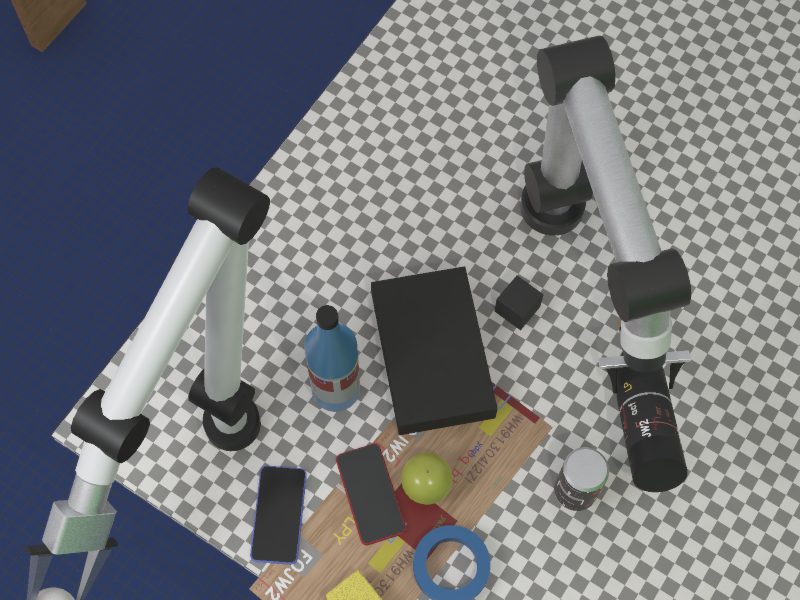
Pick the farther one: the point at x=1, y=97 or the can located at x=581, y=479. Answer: point at x=1, y=97
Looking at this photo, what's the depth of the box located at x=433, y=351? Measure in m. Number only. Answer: 2.00
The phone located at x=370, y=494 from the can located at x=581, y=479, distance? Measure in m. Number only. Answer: 0.32
